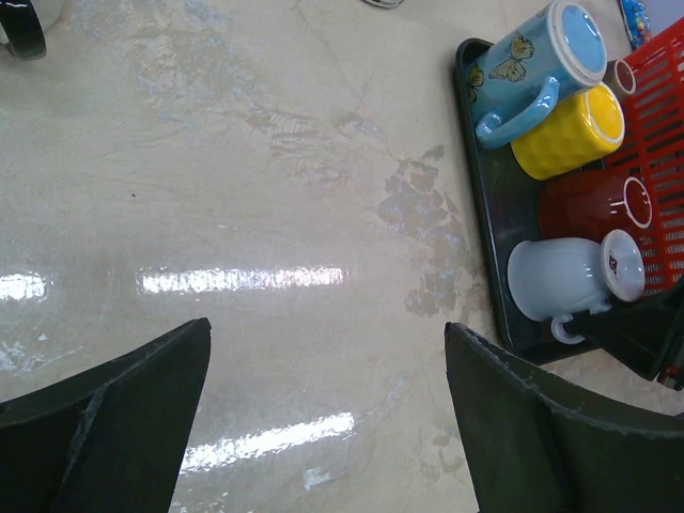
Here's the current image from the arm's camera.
If the camera were rotated 180 degrees about its viewing axis, would the red glazed mug located at column 585, row 203 appear to the right of the gripper? -> no
A person stands in front of the camera, facing it. Which of their hands, right or left, is nearer to the white ceramic mug located at column 561, row 278? -> left
Would cropping away the left half of this picture keep the part of the black plastic tray located at column 504, row 191 in view? -> yes
Suppose a toy car drives from the black plastic tray located at column 504, row 191 straight to the photo's right side. Does it have to cross the middle of the photo? -> no
